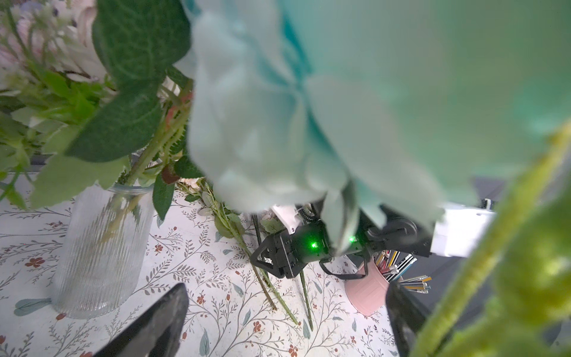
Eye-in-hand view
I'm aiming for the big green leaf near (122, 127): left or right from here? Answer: left
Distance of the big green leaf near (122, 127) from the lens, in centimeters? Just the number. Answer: 6.7
